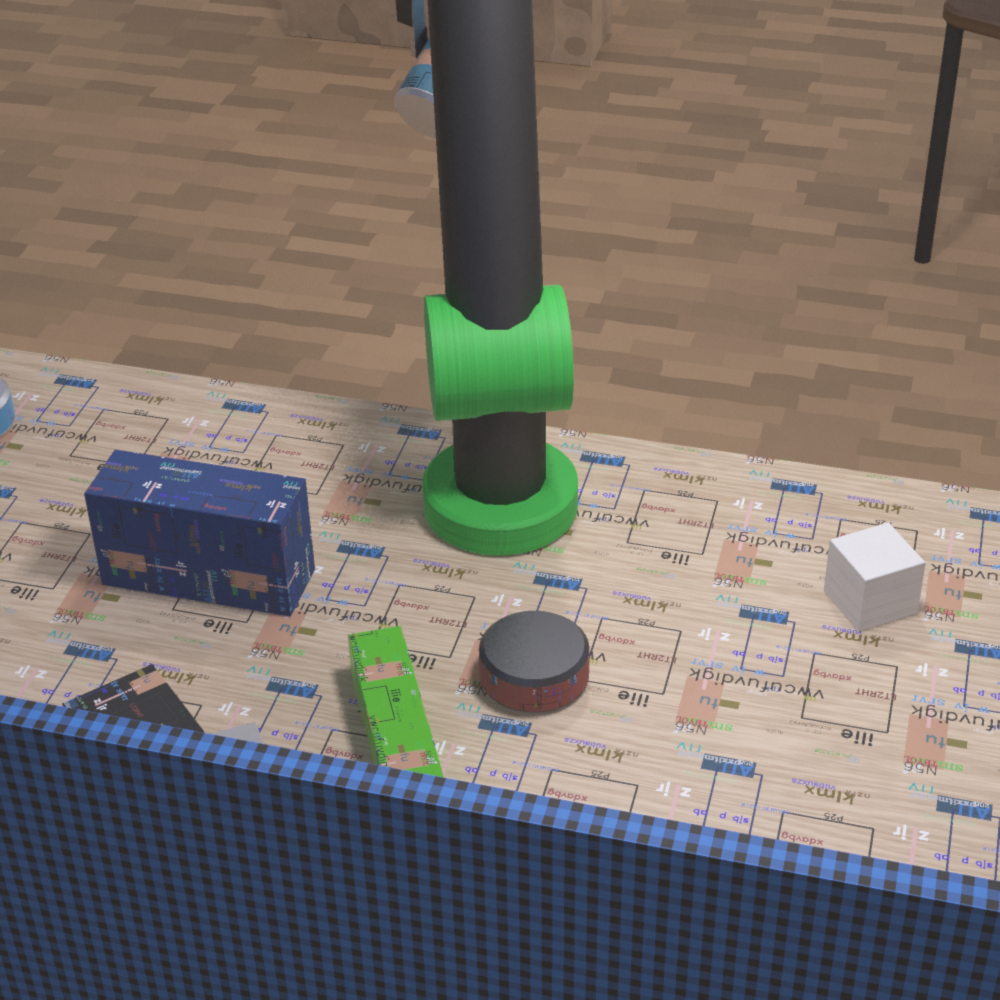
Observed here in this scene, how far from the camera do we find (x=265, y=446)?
1.705m

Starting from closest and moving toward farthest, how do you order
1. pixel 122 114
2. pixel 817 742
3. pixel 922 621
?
pixel 817 742, pixel 922 621, pixel 122 114

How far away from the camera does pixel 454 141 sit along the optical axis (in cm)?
142.6

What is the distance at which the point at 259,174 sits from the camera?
11.489ft

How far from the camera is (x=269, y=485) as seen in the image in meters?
1.502

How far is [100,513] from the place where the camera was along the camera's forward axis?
4.948 ft

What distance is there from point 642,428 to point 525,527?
132.5 centimetres

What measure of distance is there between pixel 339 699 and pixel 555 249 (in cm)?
193.0

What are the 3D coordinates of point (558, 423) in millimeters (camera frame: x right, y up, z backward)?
(89, 117, -2879)

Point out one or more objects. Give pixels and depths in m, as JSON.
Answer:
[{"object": "box", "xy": [201, 531], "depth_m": 1.491}]

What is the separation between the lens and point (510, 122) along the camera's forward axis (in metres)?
1.417

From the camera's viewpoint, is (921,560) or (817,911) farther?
(921,560)

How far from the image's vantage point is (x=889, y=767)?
4.547ft

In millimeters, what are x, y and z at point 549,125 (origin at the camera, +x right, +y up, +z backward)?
(95, 721, -3633)

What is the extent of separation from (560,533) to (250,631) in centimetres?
27.4

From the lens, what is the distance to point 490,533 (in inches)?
61.47

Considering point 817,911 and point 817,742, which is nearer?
point 817,911

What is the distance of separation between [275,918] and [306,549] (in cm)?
48.5
